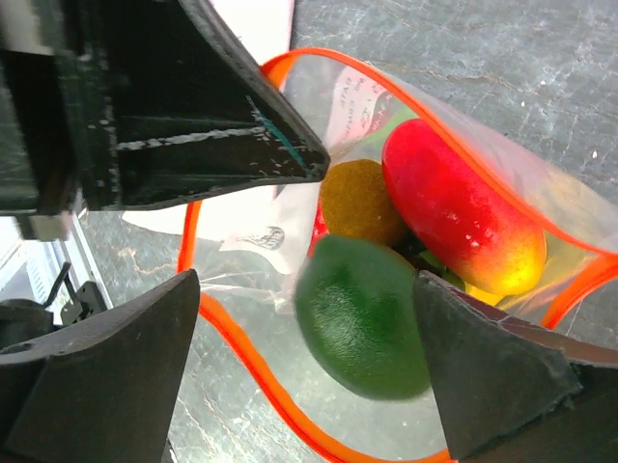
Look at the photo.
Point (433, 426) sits 29cm from the camera.
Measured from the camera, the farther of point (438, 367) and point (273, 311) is point (273, 311).
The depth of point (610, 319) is 26cm.
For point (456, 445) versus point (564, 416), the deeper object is point (456, 445).
